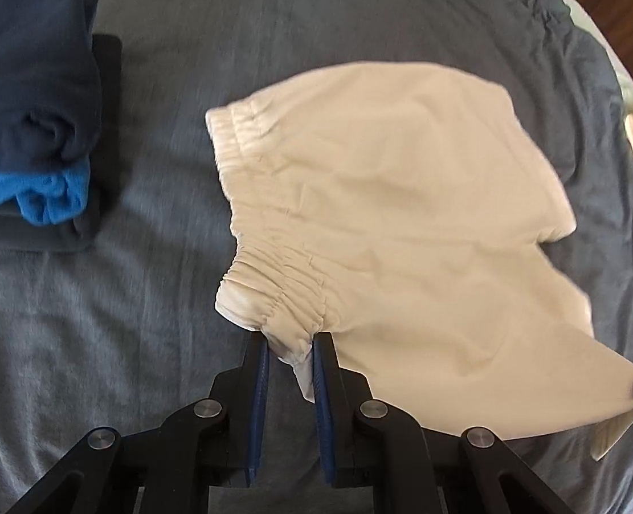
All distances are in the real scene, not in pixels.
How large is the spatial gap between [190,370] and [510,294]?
0.258m

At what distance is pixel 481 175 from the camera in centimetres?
31.0

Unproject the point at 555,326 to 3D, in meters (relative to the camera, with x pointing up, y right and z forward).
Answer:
(-0.067, 0.233, 0.278)

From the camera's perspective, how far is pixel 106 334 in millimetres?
193

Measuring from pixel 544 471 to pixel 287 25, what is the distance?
1.719 ft

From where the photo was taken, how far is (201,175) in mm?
247

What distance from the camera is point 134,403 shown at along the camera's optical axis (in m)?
0.184

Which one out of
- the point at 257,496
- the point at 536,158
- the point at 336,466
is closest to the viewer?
the point at 336,466

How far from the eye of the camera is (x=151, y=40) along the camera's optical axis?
0.268 meters

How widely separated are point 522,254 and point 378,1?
375 millimetres

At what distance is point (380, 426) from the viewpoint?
0.072 meters

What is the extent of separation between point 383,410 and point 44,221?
0.203 meters

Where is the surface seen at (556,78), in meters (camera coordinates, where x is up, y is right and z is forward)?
(0.325, 0.453, 0.475)

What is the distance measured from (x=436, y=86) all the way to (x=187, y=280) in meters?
0.306

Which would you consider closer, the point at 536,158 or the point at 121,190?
the point at 121,190

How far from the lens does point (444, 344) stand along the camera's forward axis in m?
0.236

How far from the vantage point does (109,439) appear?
6.2 cm

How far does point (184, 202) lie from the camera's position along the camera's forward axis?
0.238 meters

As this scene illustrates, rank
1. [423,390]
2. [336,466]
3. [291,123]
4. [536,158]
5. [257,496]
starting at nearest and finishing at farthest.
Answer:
[336,466], [257,496], [423,390], [291,123], [536,158]

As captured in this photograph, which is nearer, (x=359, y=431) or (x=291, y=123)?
(x=359, y=431)

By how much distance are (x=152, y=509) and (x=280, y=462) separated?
176 millimetres

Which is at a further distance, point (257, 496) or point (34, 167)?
point (257, 496)

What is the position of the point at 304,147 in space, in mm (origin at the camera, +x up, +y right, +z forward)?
(83, -8, 257)
